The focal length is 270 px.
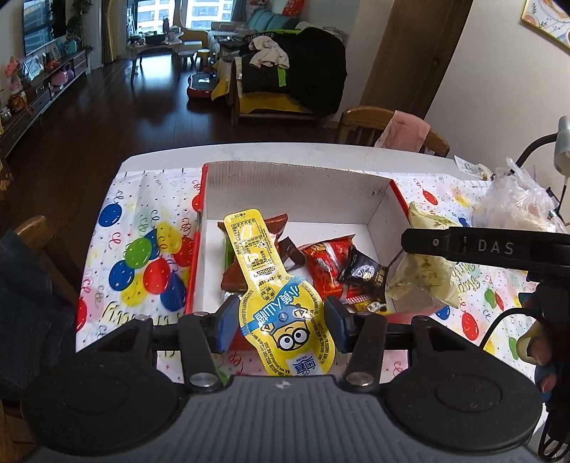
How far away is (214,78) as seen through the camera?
2323 mm

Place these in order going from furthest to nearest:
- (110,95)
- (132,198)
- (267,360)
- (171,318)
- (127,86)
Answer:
(127,86)
(110,95)
(132,198)
(171,318)
(267,360)

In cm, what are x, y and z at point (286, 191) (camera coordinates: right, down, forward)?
(0.6, -6.6, 38.0)

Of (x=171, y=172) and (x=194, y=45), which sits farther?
(x=194, y=45)

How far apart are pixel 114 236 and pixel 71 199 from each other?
1418 mm

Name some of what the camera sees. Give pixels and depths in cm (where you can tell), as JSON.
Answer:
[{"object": "red pack", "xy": [328, 264], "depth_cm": 34.3}, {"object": "red cardboard box", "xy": [299, 189], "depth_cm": 38.1}, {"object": "balloon-print cloth", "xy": [143, 256], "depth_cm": 33.7}, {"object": "clear plastic bag", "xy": [517, 207]}, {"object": "pink cloth", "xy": [403, 132], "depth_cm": 83.5}, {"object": "black pack", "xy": [365, 274], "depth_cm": 32.9}]

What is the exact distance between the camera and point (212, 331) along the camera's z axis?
0.323 feet

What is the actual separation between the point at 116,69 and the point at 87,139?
2166 millimetres

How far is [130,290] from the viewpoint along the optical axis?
0.999 ft

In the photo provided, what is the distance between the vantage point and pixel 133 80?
8.218ft

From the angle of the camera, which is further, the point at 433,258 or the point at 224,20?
the point at 224,20

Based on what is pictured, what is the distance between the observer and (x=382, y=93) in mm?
2090

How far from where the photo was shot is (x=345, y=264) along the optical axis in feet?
1.13

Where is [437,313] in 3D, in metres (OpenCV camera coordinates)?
(0.247, 0.121, 0.360)

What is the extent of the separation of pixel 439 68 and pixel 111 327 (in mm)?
2974

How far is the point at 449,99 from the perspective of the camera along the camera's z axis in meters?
0.98

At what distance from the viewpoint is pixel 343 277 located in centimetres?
33.2

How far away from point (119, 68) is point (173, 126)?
2.35 meters
